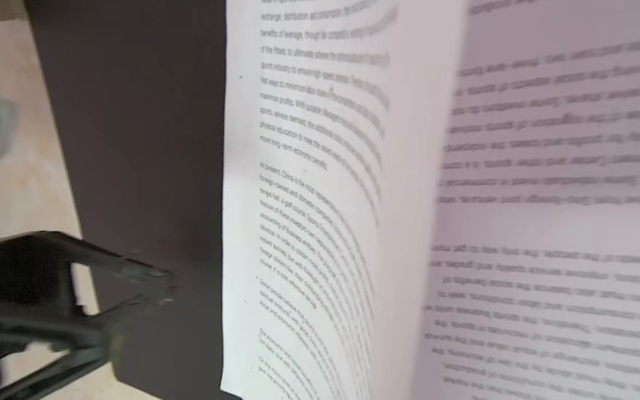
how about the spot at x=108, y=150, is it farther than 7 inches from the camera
Yes.

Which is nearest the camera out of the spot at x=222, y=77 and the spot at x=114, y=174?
The spot at x=222, y=77.

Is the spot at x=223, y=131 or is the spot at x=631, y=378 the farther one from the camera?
The spot at x=223, y=131.

